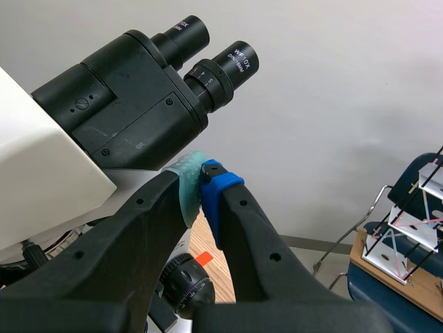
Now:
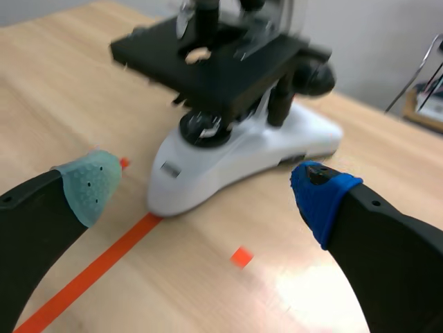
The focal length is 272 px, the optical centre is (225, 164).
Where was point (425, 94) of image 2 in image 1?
[374, 238]
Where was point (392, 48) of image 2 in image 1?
[349, 182]
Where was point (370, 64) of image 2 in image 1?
[329, 191]
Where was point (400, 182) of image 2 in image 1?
out of view
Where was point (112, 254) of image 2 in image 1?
out of view
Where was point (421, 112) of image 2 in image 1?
[367, 257]
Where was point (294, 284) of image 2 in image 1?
out of view
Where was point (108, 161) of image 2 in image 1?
moved
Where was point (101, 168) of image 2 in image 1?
moved
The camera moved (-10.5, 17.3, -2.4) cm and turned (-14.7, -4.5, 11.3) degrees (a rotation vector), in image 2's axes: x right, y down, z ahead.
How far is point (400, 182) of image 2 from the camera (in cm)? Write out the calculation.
In image 1: out of view, so can't triangulate
Estimated depth ≈ 40.4 cm
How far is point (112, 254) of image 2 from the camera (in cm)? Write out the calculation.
In image 1: out of view, so can't triangulate
Estimated depth ≈ 30.8 cm
